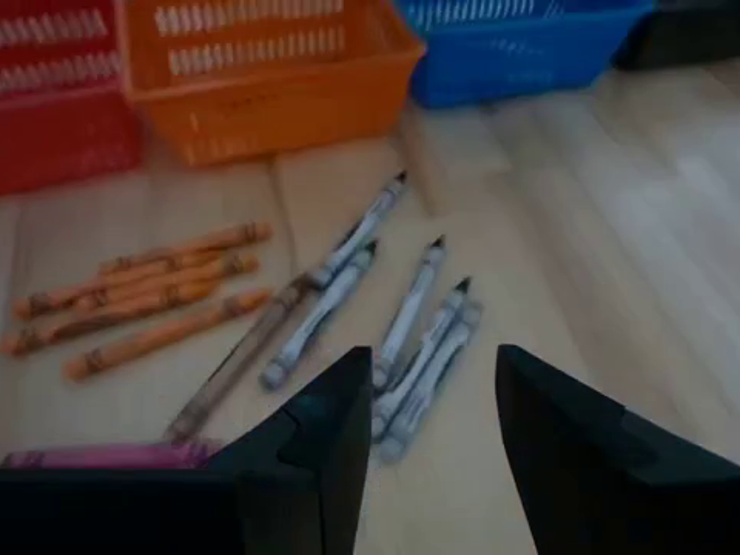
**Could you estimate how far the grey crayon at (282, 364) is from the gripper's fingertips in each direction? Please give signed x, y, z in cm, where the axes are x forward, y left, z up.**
(10.2, 5.4, -1.8)

